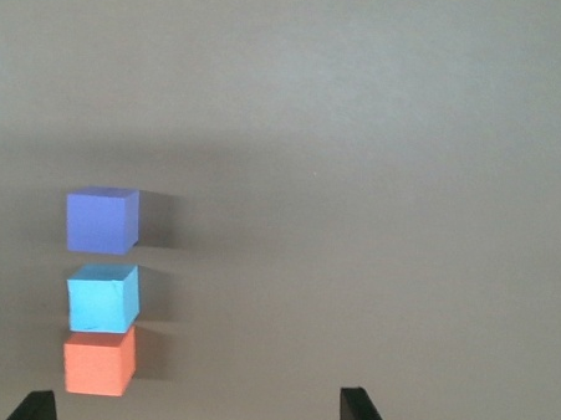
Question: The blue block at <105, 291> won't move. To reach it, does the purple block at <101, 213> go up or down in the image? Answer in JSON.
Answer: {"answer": "down"}

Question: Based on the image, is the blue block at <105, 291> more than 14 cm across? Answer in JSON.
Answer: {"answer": false}

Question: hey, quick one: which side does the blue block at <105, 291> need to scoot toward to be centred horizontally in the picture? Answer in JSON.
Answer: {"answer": "right"}

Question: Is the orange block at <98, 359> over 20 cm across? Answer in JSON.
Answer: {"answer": false}

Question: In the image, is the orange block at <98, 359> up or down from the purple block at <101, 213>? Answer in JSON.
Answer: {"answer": "down"}

